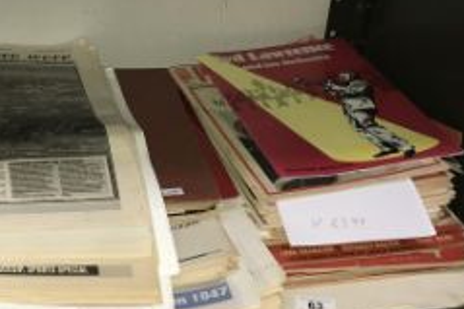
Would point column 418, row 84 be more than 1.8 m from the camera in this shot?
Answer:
No
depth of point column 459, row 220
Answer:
1.23 m
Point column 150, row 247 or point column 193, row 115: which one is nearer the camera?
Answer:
Point column 150, row 247
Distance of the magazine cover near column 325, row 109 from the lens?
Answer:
1.27 m
